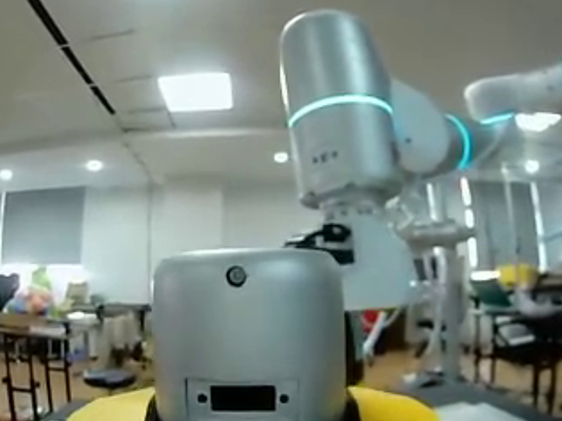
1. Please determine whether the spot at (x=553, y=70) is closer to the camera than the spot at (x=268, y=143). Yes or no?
Yes
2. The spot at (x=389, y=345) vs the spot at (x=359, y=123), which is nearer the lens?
The spot at (x=359, y=123)
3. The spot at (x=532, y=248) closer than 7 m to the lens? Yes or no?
Yes
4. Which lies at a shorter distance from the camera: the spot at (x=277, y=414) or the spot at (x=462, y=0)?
The spot at (x=277, y=414)
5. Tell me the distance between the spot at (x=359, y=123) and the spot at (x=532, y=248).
Around 5.0 m
